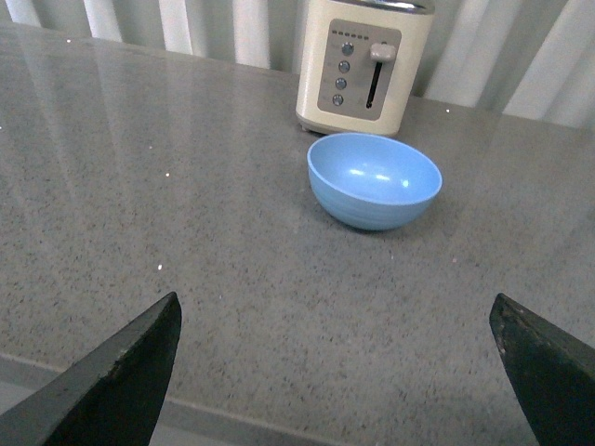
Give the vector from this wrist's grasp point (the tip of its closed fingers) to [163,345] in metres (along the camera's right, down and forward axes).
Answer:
(-0.041, 0.006, -0.014)

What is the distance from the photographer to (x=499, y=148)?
59.2 cm

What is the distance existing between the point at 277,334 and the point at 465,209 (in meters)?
0.284

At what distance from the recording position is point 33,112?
50.2cm

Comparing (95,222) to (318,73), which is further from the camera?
(318,73)

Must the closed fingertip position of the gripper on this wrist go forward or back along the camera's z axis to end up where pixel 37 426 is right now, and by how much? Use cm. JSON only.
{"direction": "back", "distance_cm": 4.4}

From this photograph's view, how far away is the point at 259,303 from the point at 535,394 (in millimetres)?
224

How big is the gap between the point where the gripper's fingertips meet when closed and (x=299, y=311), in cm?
19.2

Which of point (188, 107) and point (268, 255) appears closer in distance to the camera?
point (268, 255)

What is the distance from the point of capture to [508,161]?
55.6 cm

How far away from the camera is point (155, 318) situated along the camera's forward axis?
0.281 ft

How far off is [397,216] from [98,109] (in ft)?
1.511

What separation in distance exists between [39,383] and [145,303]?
7.8cm

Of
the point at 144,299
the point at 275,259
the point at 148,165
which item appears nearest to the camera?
the point at 144,299

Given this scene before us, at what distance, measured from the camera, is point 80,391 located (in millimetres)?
64

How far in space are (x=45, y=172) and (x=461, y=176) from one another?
50.4 cm

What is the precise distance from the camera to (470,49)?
66.7 centimetres

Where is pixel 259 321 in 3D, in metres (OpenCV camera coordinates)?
(-0.028, 0.070, 0.276)

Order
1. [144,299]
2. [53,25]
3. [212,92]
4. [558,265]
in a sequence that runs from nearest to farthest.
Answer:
[144,299] → [558,265] → [212,92] → [53,25]

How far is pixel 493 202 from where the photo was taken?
1.486 feet

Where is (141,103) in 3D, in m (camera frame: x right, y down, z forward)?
(-0.240, -0.193, 0.569)

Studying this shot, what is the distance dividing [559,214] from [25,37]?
1.019 m

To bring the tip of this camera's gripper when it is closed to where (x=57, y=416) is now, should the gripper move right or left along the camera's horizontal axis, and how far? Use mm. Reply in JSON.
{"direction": "left", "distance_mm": 48}

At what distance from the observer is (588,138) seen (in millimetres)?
678

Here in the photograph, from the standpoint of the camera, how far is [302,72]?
49.2 cm

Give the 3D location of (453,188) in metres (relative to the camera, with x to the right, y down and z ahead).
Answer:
(0.198, -0.051, 0.469)

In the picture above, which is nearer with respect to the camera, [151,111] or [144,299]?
[144,299]
